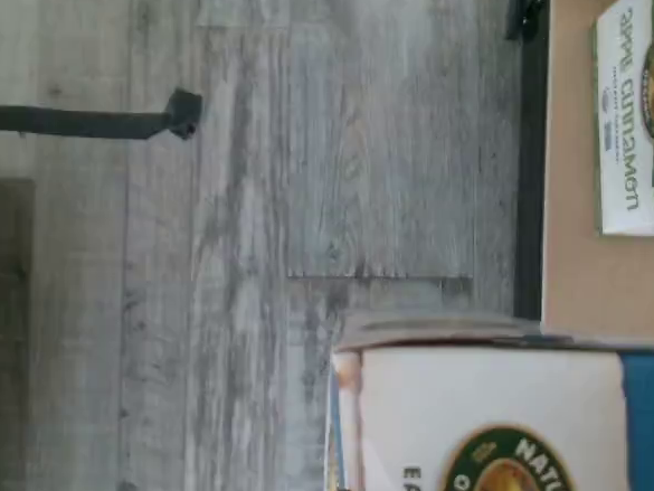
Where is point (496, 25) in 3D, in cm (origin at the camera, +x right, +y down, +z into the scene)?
(12.1, -15.6, 48.3)

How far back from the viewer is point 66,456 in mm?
478

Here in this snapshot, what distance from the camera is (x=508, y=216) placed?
47.5 cm

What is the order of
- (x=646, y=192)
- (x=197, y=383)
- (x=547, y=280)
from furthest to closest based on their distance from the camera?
(x=197, y=383) → (x=547, y=280) → (x=646, y=192)

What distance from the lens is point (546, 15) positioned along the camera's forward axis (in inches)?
16.21

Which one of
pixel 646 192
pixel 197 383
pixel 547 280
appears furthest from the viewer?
pixel 197 383

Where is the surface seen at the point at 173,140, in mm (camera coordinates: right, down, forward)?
(-110, -75, 488)

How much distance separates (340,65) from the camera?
0.485 m

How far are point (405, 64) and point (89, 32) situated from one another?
8.99 inches

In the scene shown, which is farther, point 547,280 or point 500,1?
point 500,1

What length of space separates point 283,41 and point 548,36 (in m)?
0.185

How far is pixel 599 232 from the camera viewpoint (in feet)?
1.281

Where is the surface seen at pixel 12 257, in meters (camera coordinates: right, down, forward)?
(-0.224, 0.009, 0.488)

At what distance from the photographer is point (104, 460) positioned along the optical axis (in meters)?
0.477

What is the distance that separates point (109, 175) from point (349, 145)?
173 mm

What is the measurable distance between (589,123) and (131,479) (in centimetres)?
38.2

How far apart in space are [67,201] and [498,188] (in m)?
0.307

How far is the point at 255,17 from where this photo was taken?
490 millimetres

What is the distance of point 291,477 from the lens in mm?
470

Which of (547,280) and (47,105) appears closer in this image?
(547,280)

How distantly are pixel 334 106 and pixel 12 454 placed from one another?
0.335 meters

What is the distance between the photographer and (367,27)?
48.6 centimetres

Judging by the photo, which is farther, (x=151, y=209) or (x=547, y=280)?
(x=151, y=209)
